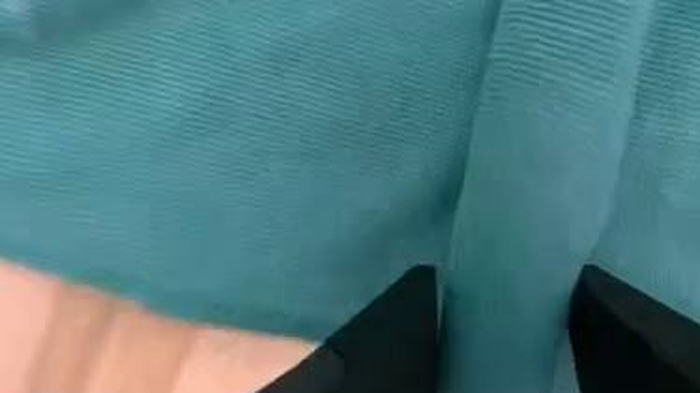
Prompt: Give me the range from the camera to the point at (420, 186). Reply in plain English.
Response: The depth is 11.6 cm.

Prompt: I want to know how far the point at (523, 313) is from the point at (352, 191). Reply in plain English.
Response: 3.9 cm

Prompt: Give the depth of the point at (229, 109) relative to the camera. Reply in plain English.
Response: Its depth is about 11.4 cm.

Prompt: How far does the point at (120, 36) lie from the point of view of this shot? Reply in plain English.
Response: Roughly 11.3 cm from the viewpoint.

